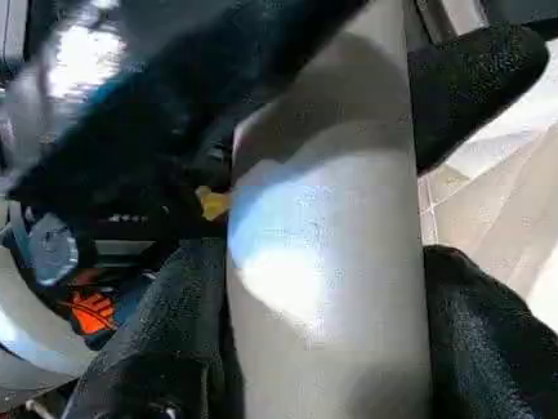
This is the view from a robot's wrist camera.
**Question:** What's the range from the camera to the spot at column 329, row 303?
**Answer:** 86 millimeters

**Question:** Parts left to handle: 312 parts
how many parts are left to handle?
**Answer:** 312 parts

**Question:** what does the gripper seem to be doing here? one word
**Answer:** holding

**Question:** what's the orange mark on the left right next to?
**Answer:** a white curved surface

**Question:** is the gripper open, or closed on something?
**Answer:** closed on a pale cylinder

